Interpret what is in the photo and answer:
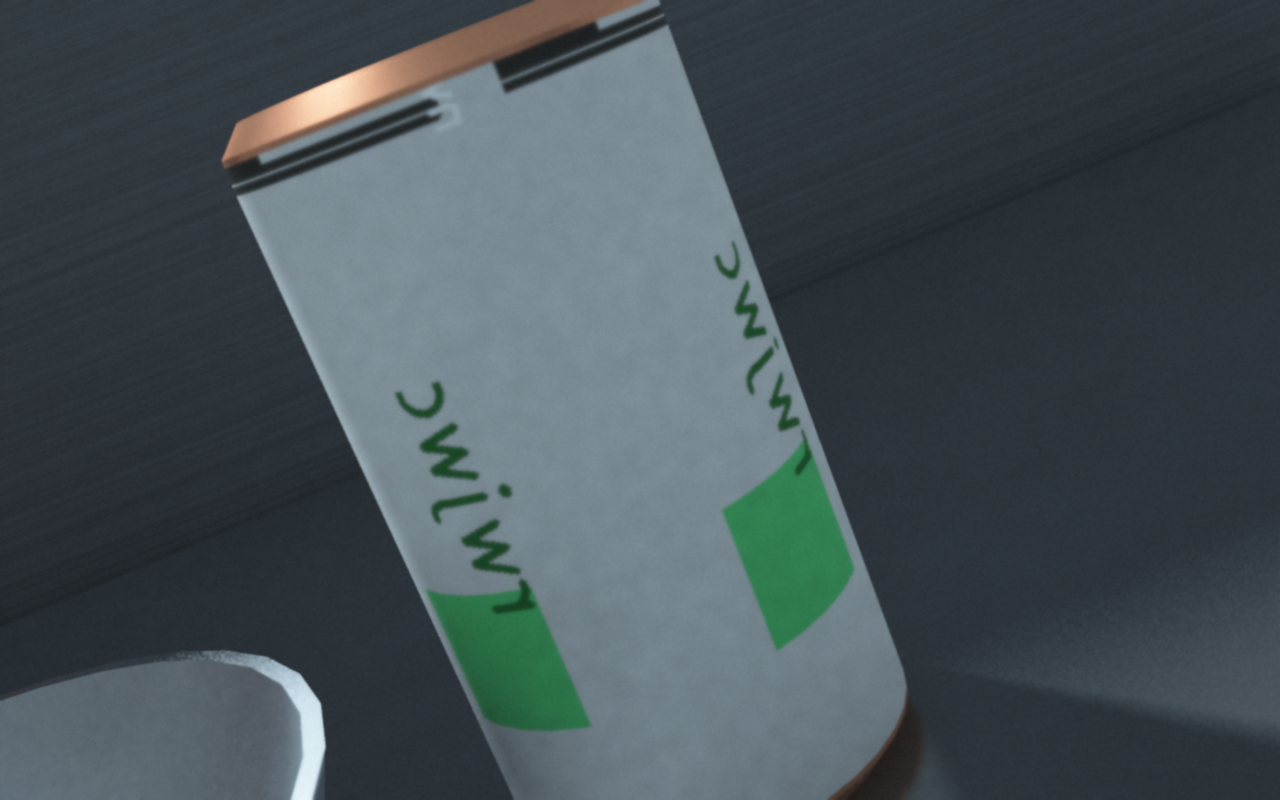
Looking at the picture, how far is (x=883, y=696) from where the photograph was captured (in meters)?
0.211

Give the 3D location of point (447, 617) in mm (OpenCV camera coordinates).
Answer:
(-28, 31, 203)

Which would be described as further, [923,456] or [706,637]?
[923,456]

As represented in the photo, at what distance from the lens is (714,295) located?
0.190 metres

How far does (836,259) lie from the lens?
1.772 feet

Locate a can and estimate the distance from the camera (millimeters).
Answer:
(578, 409), 182 millimeters

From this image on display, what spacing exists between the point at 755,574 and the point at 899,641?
0.064 meters

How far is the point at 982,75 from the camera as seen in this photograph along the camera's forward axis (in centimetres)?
53.5

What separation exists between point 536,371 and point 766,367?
3.6cm

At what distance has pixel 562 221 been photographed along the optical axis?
177 millimetres

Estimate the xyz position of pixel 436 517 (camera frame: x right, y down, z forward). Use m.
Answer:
(-0.028, 0.016, 0.192)

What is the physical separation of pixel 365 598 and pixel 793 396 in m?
0.204

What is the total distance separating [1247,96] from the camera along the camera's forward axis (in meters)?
0.556

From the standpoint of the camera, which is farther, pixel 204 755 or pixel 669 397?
pixel 204 755

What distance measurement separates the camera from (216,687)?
0.758 ft

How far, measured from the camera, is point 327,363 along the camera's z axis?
0.636 feet

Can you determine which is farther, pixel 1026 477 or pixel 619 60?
pixel 1026 477

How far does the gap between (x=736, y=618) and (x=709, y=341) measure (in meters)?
0.038
